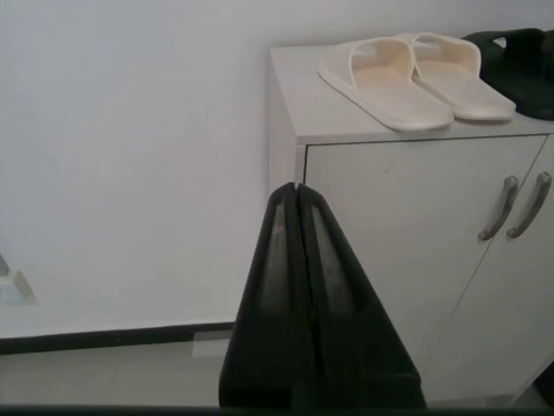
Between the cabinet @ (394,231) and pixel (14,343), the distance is 78.4 centimeters.
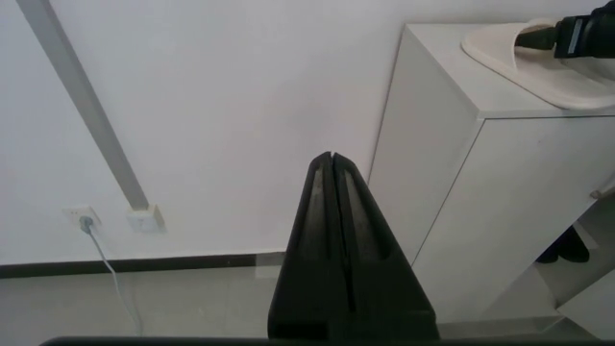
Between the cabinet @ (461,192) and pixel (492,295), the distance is 35.7 centimeters.
